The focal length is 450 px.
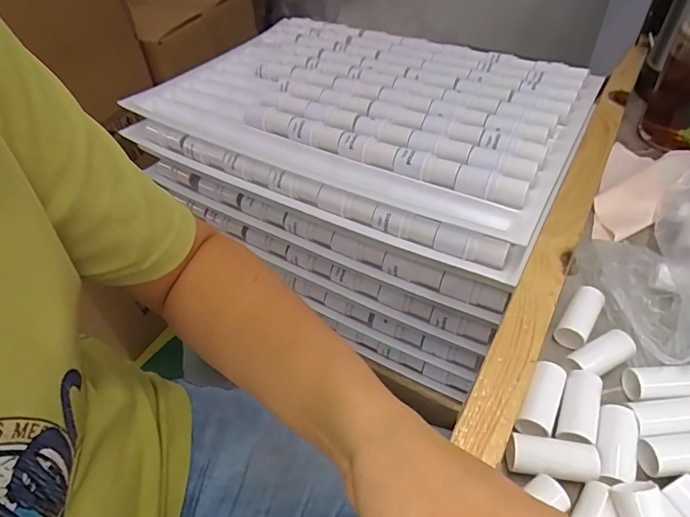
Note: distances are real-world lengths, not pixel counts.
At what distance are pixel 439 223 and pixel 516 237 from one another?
61 millimetres

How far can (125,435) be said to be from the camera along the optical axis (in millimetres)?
327

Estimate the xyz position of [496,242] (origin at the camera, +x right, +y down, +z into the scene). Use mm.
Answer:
(118, -13, 349)

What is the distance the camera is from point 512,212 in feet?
1.185

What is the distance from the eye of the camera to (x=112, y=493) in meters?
0.293

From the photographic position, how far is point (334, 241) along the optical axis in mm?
443

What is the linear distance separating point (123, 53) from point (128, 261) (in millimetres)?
743

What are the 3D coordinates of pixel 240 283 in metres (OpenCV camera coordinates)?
(-0.070, 0.017, 0.299)

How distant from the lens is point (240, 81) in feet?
1.789

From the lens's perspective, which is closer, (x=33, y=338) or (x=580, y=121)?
(x=33, y=338)

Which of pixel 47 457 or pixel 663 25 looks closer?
pixel 47 457

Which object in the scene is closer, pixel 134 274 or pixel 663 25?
pixel 134 274

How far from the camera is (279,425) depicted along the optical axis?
1.346 ft

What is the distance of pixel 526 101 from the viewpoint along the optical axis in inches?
17.78

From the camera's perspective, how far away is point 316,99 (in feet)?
1.555

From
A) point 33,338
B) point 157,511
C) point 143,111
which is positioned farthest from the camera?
point 143,111

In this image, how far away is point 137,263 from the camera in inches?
11.30

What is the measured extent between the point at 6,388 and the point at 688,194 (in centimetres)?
49.3

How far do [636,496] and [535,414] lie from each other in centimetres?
6.2

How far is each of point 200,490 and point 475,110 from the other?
421mm

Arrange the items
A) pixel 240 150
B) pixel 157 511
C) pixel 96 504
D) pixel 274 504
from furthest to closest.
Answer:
pixel 240 150 → pixel 274 504 → pixel 157 511 → pixel 96 504

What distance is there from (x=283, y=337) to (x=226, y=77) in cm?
42.8

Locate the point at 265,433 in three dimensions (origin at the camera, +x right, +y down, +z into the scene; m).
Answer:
(-0.071, 0.157, 0.402)
